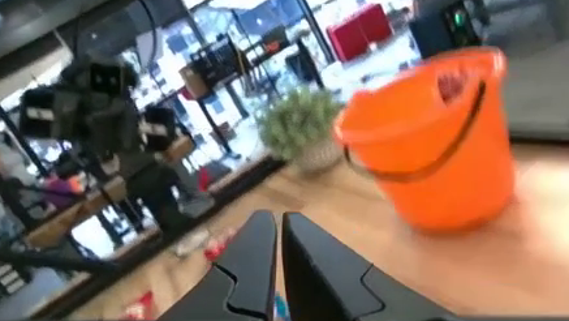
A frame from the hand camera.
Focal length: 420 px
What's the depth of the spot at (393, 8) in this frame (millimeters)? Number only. 5143
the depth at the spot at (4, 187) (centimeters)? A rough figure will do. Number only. 177
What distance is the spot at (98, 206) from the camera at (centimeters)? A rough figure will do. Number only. 165
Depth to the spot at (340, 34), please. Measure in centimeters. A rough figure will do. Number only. 510
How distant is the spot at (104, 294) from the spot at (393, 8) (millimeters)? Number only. 5121
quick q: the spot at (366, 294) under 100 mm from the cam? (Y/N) Y.
